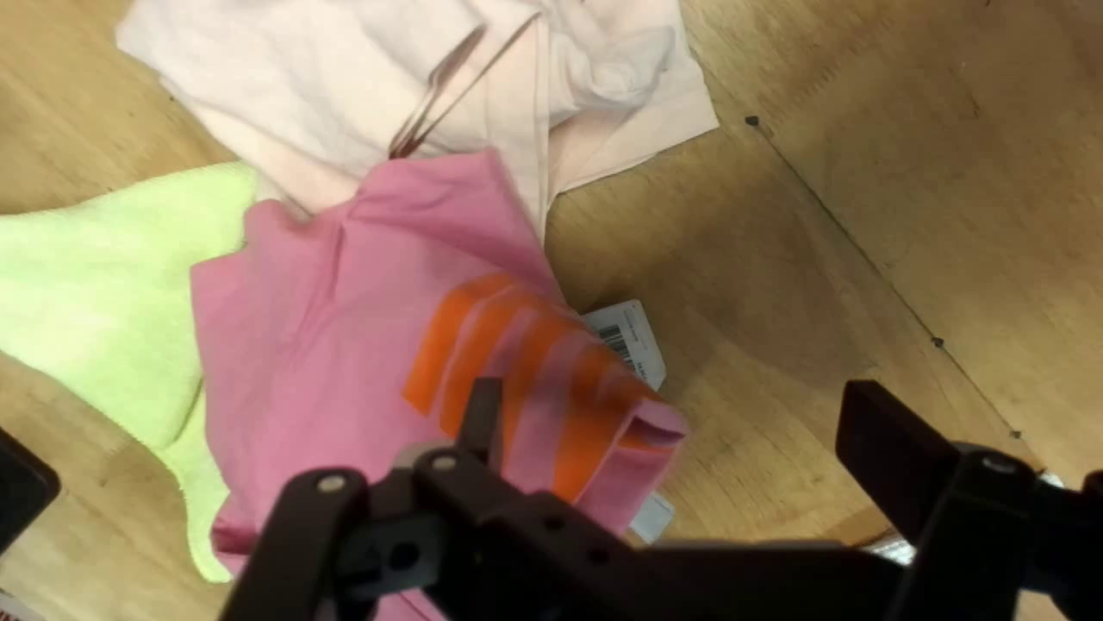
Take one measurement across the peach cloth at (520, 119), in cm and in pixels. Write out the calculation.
Real size ≈ 20.7 cm
Edge pixels: (199, 119), (715, 119)
Size in pixels = 715 - 199 = 516 px
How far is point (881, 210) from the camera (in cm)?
29.7
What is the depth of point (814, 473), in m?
0.331
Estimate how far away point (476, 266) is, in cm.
21.8
